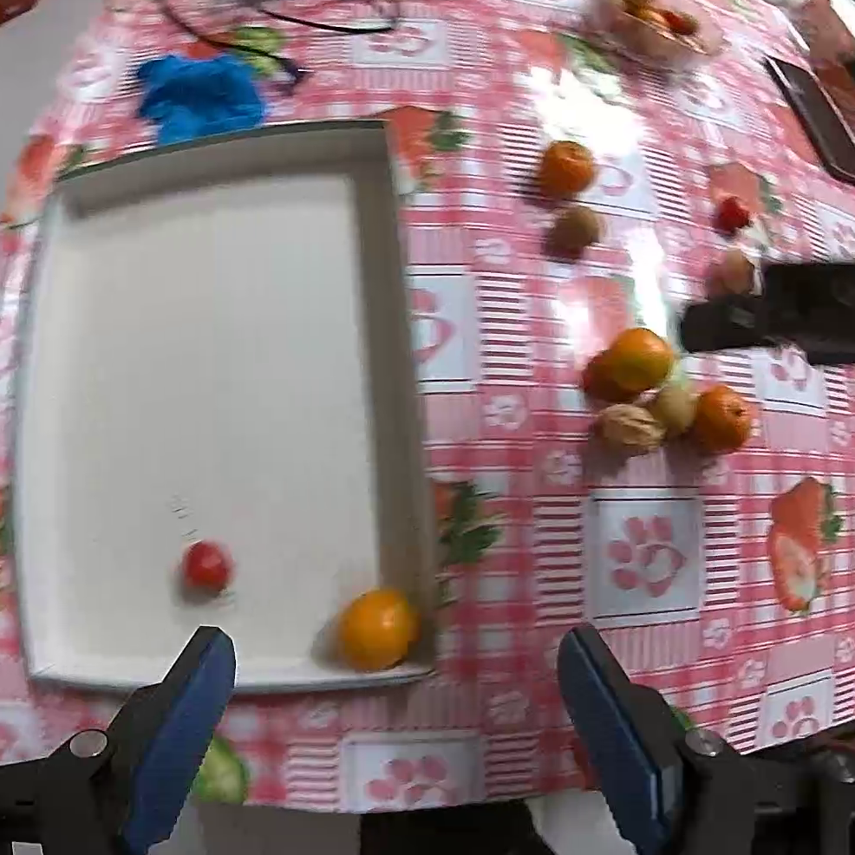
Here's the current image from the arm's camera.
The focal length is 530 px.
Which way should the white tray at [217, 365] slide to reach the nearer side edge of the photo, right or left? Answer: Left.
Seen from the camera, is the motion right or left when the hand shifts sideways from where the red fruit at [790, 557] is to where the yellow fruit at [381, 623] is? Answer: Left.
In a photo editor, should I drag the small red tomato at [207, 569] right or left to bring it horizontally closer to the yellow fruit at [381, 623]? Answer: Right.
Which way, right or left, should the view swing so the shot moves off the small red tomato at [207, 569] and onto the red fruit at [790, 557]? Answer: Right.
